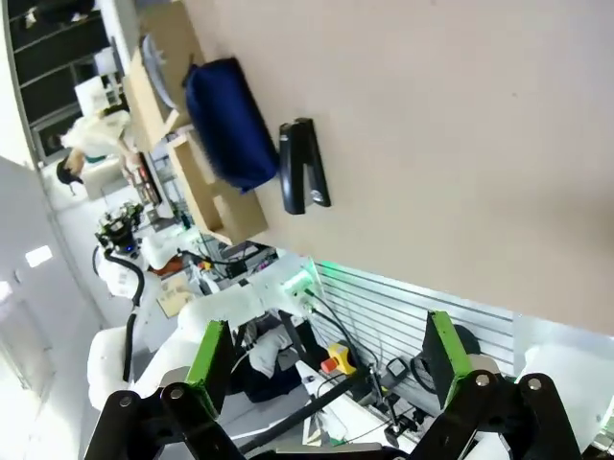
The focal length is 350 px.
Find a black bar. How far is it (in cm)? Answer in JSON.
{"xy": [303, 179], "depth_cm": 42.6}
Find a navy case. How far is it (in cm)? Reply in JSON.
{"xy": [224, 125], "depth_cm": 50.2}
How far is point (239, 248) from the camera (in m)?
2.87
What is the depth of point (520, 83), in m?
0.18
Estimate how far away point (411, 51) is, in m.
0.24
